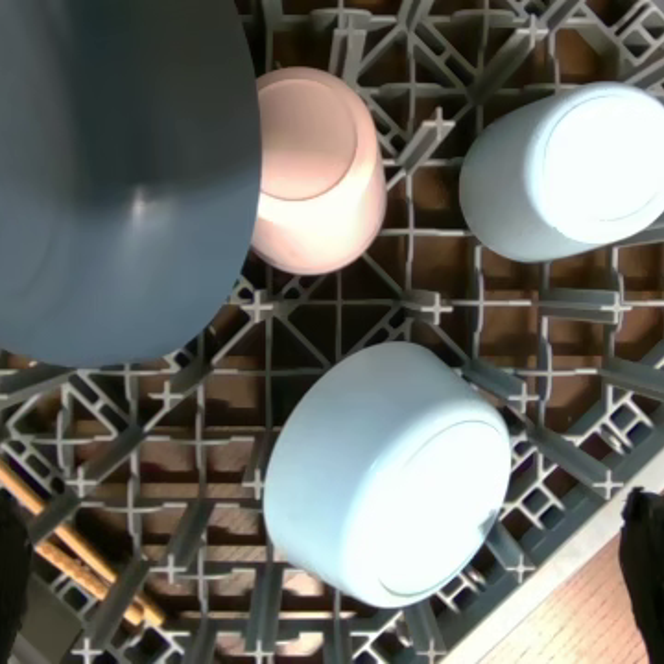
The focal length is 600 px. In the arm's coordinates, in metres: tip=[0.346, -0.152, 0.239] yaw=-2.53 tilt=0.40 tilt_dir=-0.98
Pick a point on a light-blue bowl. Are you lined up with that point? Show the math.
Light-blue bowl: at (386, 474)
Where the gripper would land: (311, 403)
Offset right in the picture ≈ 0.028 m
Offset up in the picture ≈ -0.023 m
Picture right, in the arm's axes = (cos(yaw), sin(yaw)) = (cos(-2.53), sin(-2.53)) = (-0.819, -0.574)
Picture up, in the arm's axes = (-sin(yaw), cos(yaw)) = (0.574, -0.819)
Move = offset right * picture right + offset up * picture up = 0.028 * (-0.819, -0.574) + (-0.023) * (0.574, -0.819) = (-0.036, 0.003) m
Target = tip + move = (0.346, -0.152) + (-0.036, 0.003) = (0.310, -0.149) m
Length of the move = sqrt((-0.036)^2 + 0.003^2) = 0.036 m
Lined up (within 0.02 m)? 0.036 >= 0.02, so no
